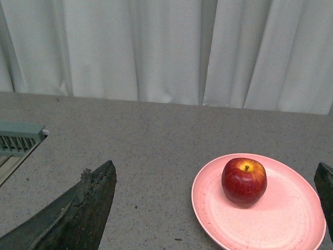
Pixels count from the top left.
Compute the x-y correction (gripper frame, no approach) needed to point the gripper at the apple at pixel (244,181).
You'd go 77 mm right and 206 mm down.
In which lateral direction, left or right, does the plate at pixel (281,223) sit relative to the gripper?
Confirmed: right.
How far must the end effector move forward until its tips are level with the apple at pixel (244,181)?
Still 214 mm.
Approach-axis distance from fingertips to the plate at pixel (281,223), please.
Around 184 mm forward.
